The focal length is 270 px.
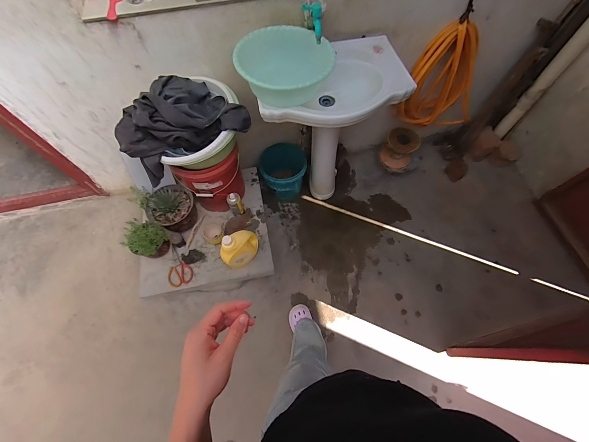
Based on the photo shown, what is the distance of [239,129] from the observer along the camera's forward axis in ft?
3.233

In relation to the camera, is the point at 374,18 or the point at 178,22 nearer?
the point at 178,22

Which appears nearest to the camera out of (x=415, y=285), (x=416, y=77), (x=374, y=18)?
(x=374, y=18)

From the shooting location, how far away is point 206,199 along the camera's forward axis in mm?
1316

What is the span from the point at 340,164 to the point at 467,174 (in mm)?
821

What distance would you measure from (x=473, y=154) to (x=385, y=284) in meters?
1.072

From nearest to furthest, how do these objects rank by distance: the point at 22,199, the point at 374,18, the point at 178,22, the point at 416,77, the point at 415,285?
the point at 178,22 → the point at 374,18 → the point at 416,77 → the point at 415,285 → the point at 22,199

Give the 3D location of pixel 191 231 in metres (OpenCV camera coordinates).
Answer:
(-0.533, 0.057, 1.374)

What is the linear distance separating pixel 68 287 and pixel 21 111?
3.103 feet

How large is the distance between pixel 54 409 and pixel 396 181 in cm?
208.5

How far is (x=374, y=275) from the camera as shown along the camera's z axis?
1.484 m

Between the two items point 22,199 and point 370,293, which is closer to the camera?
point 370,293

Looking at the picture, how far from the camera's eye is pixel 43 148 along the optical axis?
1305 millimetres

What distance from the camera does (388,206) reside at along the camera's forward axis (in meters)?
1.663

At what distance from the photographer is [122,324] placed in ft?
4.525

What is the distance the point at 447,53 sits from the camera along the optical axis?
3.865 feet

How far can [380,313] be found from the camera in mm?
1389

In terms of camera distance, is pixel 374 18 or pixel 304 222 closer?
pixel 374 18

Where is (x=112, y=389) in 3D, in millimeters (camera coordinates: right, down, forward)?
(-860, 797, 1256)

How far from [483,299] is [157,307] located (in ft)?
5.785

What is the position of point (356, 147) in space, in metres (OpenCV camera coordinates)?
(0.384, -0.455, 1.636)

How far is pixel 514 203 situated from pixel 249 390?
1824 millimetres

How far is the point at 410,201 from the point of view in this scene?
5.466 feet
